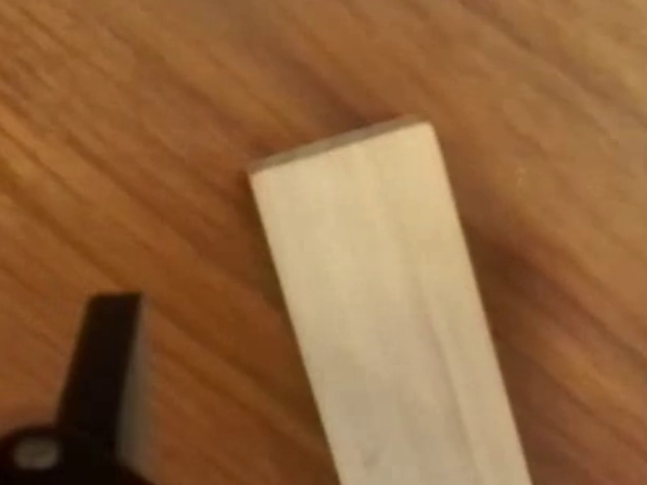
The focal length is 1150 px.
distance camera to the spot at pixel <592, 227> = 198 mm
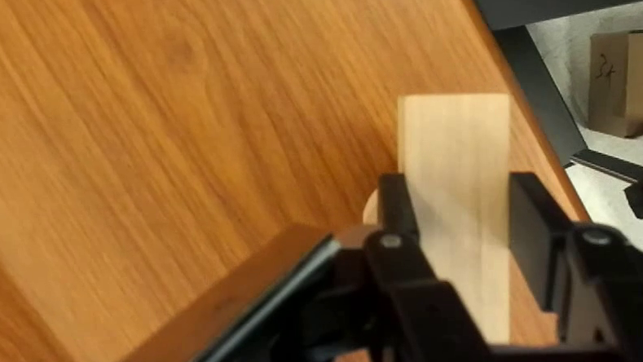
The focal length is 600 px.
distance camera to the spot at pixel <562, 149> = 1004 mm
